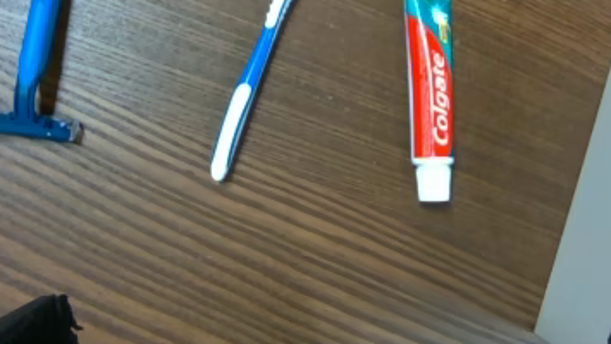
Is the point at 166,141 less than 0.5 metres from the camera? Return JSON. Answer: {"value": true}
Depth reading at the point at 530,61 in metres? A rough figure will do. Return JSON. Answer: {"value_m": 0.30}
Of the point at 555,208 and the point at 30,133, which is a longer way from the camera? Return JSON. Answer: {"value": "point at 555,208"}
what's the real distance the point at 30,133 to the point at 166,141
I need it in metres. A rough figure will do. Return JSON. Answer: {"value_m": 0.06}
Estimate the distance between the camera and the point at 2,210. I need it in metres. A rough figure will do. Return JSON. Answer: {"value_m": 0.27}
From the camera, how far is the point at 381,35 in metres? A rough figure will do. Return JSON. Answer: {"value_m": 0.29}
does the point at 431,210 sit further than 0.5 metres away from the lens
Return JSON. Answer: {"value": false}
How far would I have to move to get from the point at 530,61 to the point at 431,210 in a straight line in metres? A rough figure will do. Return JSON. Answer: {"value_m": 0.10}
